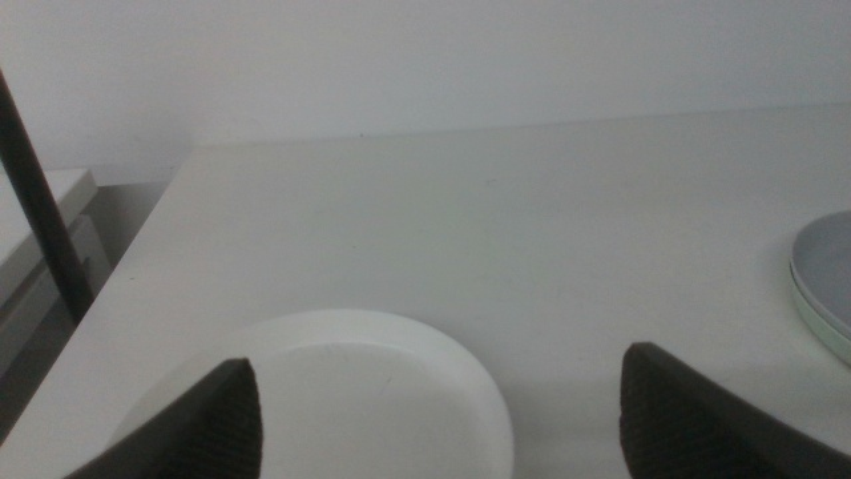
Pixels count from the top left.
left/right + up/down from the gripper axis to the white bowl near (346,393)
Use inches.
left 1.8; down 4.7
From the tips of the fingers, how far is it to the dark rod near (41,198), in inches? Number only.
14.4
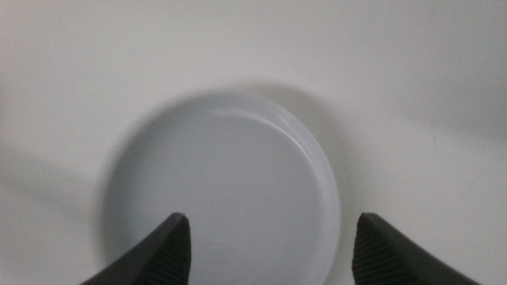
From the tips of the fingers, how far is it to the grey bowl near (221,190), in inches? Number only.
5.8
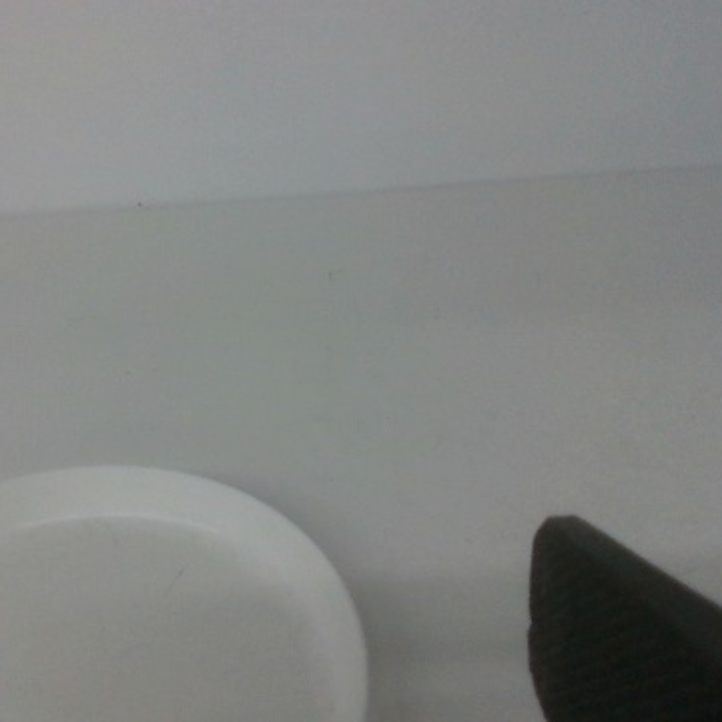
From the tips of the fingers, how far is it to the white bowl near (129,602), in inches? Number only.
8.0
